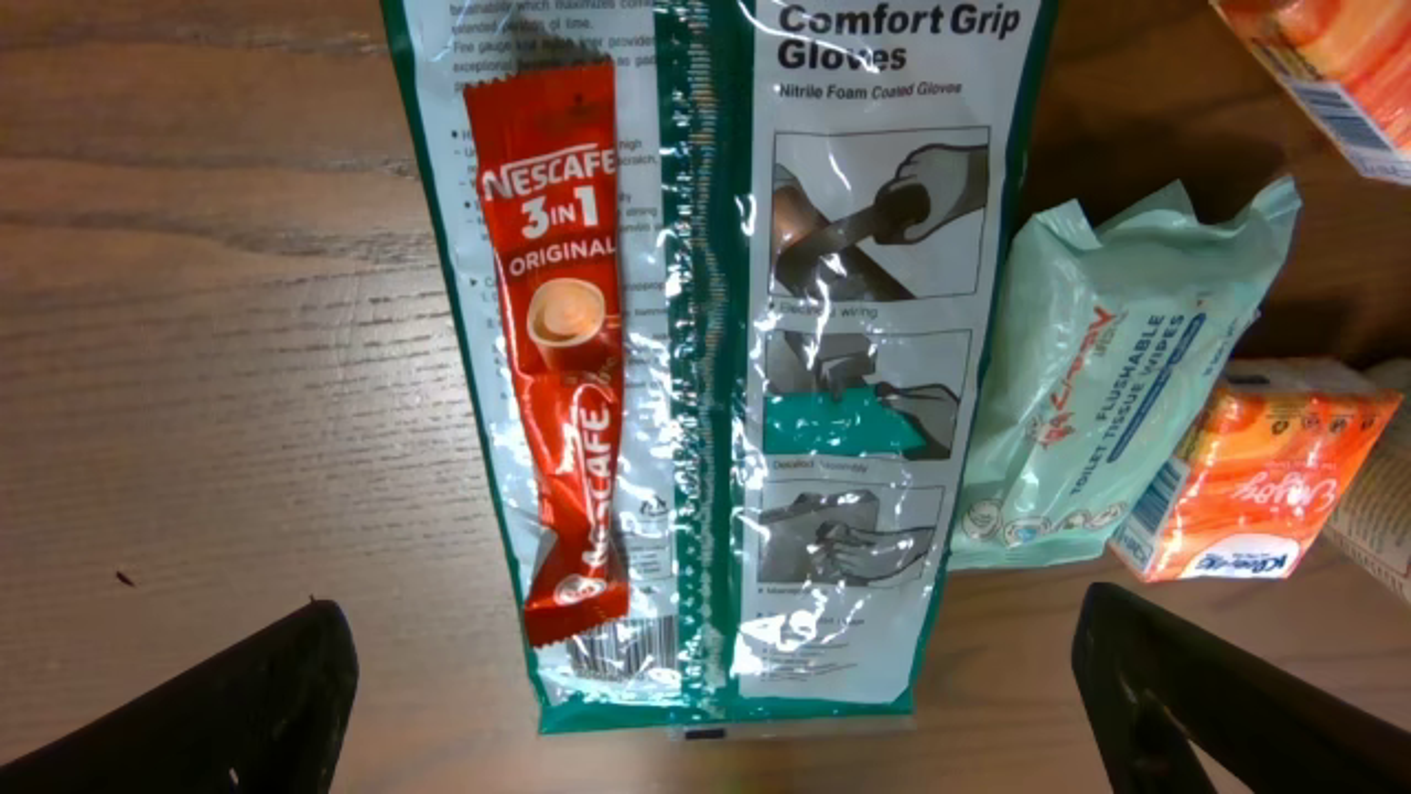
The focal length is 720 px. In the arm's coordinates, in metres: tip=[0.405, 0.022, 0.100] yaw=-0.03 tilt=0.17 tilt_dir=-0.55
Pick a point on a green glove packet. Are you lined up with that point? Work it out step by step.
Green glove packet: at (849, 331)
Spot straight below the gripper: (644, 345)
Gap right in the picture: about 0.050 m
Gap up in the picture: about 0.004 m
Picture right, in the arm's axes = (cos(yaw), sin(yaw)) = (cos(-0.03), sin(-0.03)) = (1.000, -0.030)
Picture up, in the arm's axes = (-sin(yaw), cos(yaw)) = (0.030, 1.000)
Move = gap right * picture right + gap up * picture up = 0.050 * (1.000, -0.030) + 0.004 * (0.030, 1.000) = (0.050, 0.003) m
New position = tip + move = (0.405, 0.022) + (0.050, 0.003) = (0.455, 0.025) m
Distance to move = sqrt(0.050^2 + 0.003^2) = 0.050 m
Lined up (within 0.02 m)? 0.050 >= 0.02, so no
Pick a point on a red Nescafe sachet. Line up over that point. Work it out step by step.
Red Nescafe sachet: at (561, 351)
Spot straight below the gripper: (644, 345)
Gap right in the picture: about -0.020 m
Gap up in the picture: about 0.003 m
Picture right, in the arm's axes = (cos(yaw), sin(yaw)) = (cos(-0.03), sin(-0.03)) = (1.000, -0.030)
Picture up, in the arm's axes = (-sin(yaw), cos(yaw)) = (0.030, 1.000)
Move = gap right * picture right + gap up * picture up = -0.020 * (1.000, -0.030) + 0.003 * (0.030, 1.000) = (-0.020, 0.004) m
New position = tip + move = (0.405, 0.022) + (-0.020, 0.004) = (0.385, 0.026) m
Distance to move = sqrt((-0.020)^2 + 0.004^2) = 0.02040 m
Lined up before moving (within 0.02 m)? 0.02040 >= 0.02, so no
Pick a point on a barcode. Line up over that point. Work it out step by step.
Barcode: at (640, 647)
Spot straight below the gripper: (644, 345)
Gap right in the picture: about -0.006 m
Gap up in the picture: about -0.110 m
Picture right, in the arm's axes = (cos(yaw), sin(yaw)) = (cos(-0.03), sin(-0.03)) = (1.000, -0.030)
Picture up, in the arm's axes = (-sin(yaw), cos(yaw)) = (0.030, 1.000)
Move = gap right * picture right + gap up * picture up = -0.006 * (1.000, -0.030) + (-0.110) * (0.030, 1.000) = (-0.009, -0.110) m
New position = tip + move = (0.405, 0.022) + (-0.009, -0.110) = (0.396, -0.088) m
Distance to move = sqrt((-0.009)^2 + (-0.110)^2) = 0.110 m
Lined up before moving (within 0.02 m)? 0.110 >= 0.02, so no
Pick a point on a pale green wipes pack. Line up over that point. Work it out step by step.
Pale green wipes pack: at (1114, 378)
Spot straight below the gripper: (644, 345)
Gap right in the picture: about 0.118 m
Gap up in the picture: about -0.008 m
Picture right, in the arm's axes = (cos(yaw), sin(yaw)) = (cos(-0.03), sin(-0.03)) = (1.000, -0.030)
Picture up, in the arm's axes = (-sin(yaw), cos(yaw)) = (0.030, 1.000)
Move = gap right * picture right + gap up * picture up = 0.118 * (1.000, -0.030) + (-0.008) * (0.030, 1.000) = (0.118, -0.012) m
New position = tip + move = (0.405, 0.022) + (0.118, -0.012) = (0.523, 0.010) m
Distance to move = sqrt(0.118^2 + (-0.012)^2) = 0.119 m
Lined up before moving (within 0.02 m)? 0.119 >= 0.02, so no
